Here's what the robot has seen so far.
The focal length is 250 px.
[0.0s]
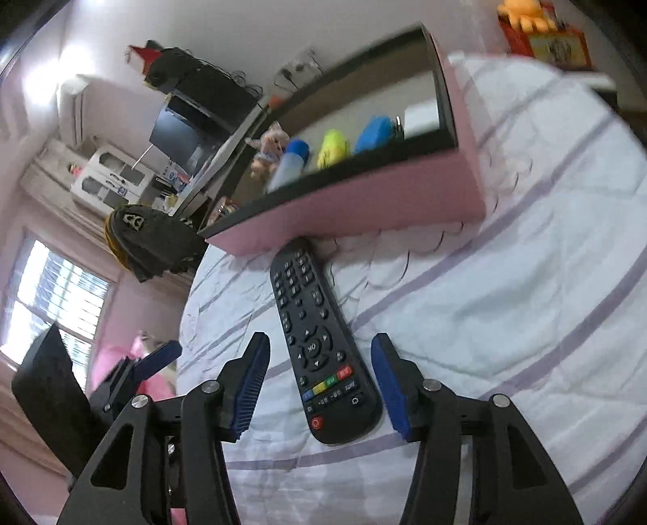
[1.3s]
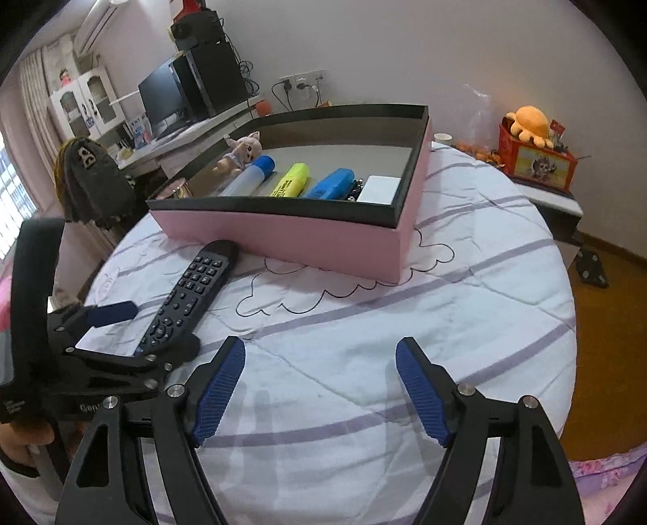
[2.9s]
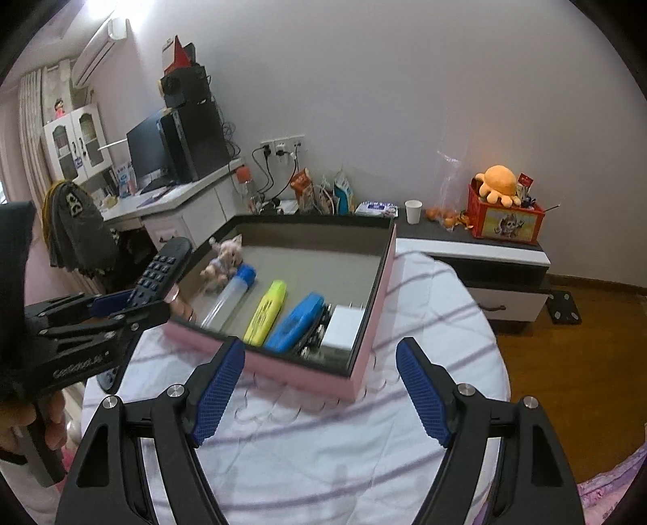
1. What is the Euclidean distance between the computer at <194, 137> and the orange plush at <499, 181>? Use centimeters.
128
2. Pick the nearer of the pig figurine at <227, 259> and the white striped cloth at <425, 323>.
white striped cloth
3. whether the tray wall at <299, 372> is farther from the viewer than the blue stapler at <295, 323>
nope
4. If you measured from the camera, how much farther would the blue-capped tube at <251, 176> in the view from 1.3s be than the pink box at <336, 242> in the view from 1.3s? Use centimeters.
11
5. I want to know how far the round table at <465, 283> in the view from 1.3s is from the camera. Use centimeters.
14
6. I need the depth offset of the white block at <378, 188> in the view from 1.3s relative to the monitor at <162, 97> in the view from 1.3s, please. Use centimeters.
-79
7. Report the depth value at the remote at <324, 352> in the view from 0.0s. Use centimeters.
13
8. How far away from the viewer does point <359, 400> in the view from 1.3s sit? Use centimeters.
11
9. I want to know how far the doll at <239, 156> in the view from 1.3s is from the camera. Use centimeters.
29
